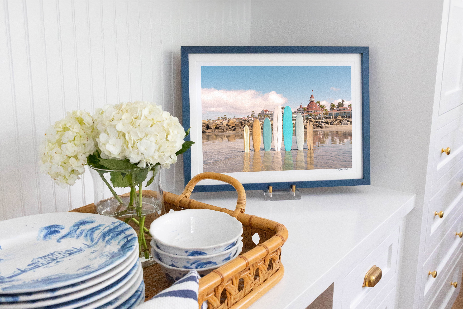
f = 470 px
(1) Which is farther away in this picture, the acrylic easel stand or the glass vase?
Solution: the acrylic easel stand
(2) Can you tell me whether the blue wooden picture frame or the point at (74, 159) is closer to the camera?
Solution: The point at (74, 159) is the nearer one.
(3) I need to know which of the blue and white patterned bowl seen at (196, 231) and the framed photograph is farther from the camera.
Solution: The framed photograph is further.
(4) Is the point at (331, 169) out past 300 centimeters from the camera?
Solution: Nope
(5) Is it the point at (382, 37) or the point at (83, 222) that's farther from the camera?
Solution: The more distant is the point at (382, 37).
(6) Give an estimate of the distance between the blue and white patterned bowl seen at (196, 231) and the blue wooden picture frame seen at (279, 50). [centimetres]
Solution: I'd say 54.1 centimeters.
